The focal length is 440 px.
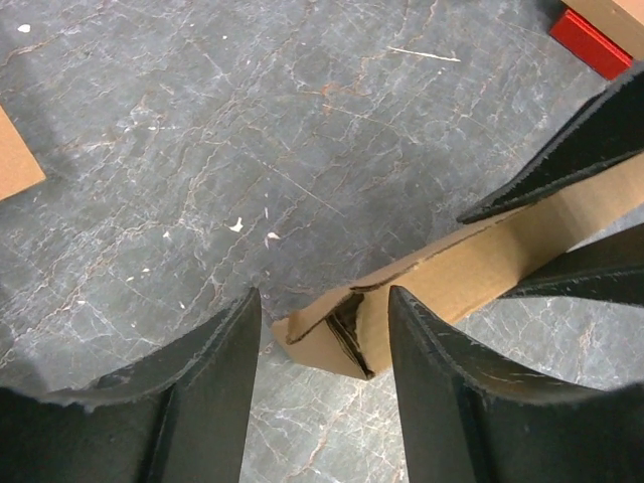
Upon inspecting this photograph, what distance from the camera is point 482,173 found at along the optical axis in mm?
360

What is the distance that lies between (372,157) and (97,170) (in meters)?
0.196

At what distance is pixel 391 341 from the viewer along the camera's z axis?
0.441 feet

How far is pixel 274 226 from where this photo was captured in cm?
30.5

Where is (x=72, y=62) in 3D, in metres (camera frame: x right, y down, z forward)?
(-0.174, -0.125, 0.304)

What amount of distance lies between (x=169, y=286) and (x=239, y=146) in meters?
0.111

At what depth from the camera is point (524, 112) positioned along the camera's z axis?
391 millimetres

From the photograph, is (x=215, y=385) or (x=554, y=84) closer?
(x=215, y=385)

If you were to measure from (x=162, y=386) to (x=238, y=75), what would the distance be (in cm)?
30.4

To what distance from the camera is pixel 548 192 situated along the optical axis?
6.11 inches

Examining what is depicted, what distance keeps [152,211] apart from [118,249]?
32 mm

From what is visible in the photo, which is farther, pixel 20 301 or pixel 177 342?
pixel 20 301

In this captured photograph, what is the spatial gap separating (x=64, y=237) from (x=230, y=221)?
0.102 m

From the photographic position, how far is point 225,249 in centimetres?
29.2

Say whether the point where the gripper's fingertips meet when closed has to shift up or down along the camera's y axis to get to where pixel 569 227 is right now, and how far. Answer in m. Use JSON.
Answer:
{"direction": "up", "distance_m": 0.025}

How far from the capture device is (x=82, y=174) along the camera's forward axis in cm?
28.4

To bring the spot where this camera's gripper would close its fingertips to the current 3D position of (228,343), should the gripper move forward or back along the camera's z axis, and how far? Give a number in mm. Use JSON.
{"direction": "back", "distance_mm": 52}

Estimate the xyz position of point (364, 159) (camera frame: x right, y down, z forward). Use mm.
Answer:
(33, -64, 337)

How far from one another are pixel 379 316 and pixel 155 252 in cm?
17.9

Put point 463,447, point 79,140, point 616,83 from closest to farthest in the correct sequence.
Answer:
point 463,447 < point 616,83 < point 79,140

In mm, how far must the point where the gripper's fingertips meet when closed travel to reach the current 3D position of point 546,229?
106

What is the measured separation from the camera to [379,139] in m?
0.346

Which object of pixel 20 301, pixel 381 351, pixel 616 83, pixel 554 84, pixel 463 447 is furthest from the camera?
pixel 554 84

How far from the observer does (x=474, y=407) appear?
62mm

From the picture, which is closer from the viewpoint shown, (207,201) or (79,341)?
(79,341)

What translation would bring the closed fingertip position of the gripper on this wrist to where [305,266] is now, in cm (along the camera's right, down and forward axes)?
(-1.2, -0.2, 15.3)

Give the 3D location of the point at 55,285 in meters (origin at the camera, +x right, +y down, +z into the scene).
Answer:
(-0.160, 0.026, 0.263)
